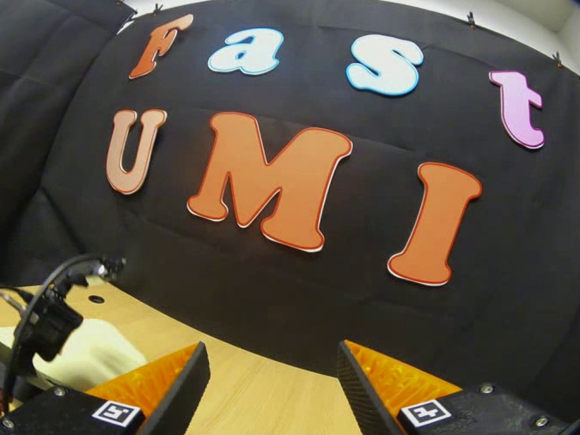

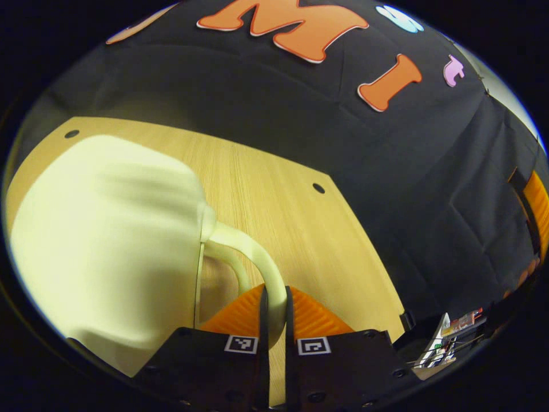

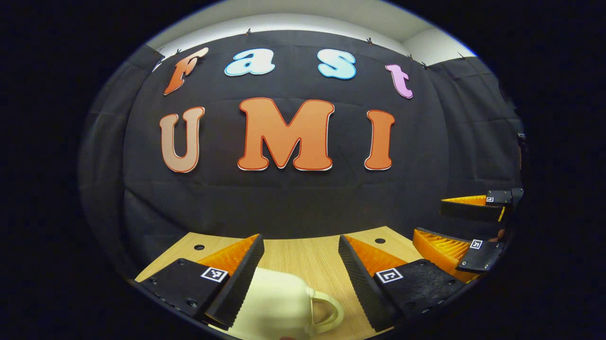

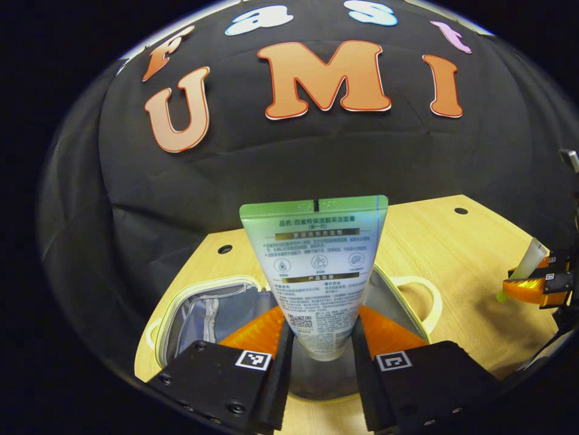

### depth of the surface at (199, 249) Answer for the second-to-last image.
about 50.0 centimetres

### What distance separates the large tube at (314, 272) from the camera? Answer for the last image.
about 7.4 centimetres

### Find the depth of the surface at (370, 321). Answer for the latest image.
about 10.2 centimetres

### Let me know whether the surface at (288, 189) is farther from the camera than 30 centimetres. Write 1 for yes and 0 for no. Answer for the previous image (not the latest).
1

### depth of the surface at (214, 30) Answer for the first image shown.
about 69.8 centimetres

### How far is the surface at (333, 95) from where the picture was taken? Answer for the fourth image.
about 44.7 centimetres

